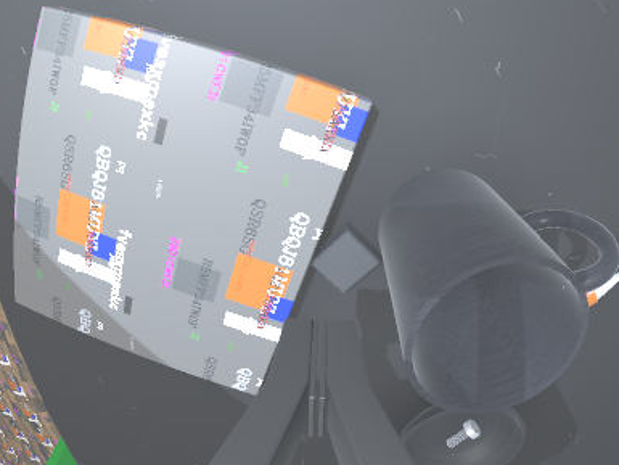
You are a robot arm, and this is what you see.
The bowl at (467, 454) closer than the mug at (492, 311)? Answer yes or no.

no

Checking: how far is the block at (344, 258) from my camera right now (cm)? Tell me briefly.

Roughly 24.0 cm.

Checking: how far is the box at (172, 192) from my camera right now (cm)? Tell me briefly.

It's 22.1 cm away.

Is point (470, 144) or point (293, 311) the nearer one? Tell me briefly.

The closer one is point (470, 144).

In this photo, does point (71, 301) lie less than 18 cm from the point the shot was taken from? Answer yes or no.

no

Point (66, 457) is it farther from camera than point (65, 232)? Answer yes or no.

yes

